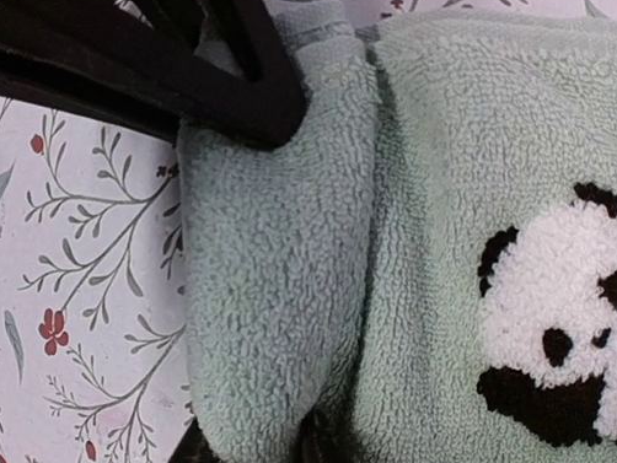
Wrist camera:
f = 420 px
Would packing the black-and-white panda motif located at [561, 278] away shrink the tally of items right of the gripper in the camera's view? Yes.
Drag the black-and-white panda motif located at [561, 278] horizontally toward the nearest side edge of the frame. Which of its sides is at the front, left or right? Right.
